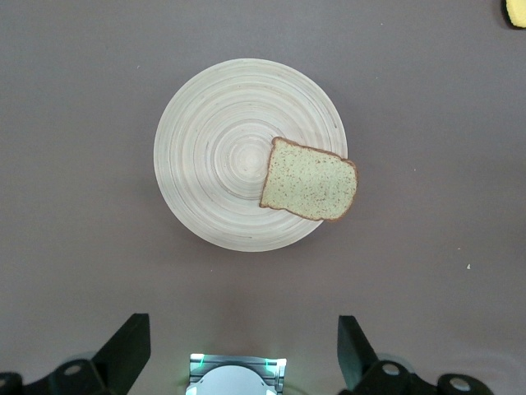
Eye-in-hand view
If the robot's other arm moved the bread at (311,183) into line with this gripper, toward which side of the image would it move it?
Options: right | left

left

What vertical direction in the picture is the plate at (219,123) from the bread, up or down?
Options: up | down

up

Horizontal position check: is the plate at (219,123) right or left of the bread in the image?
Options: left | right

left

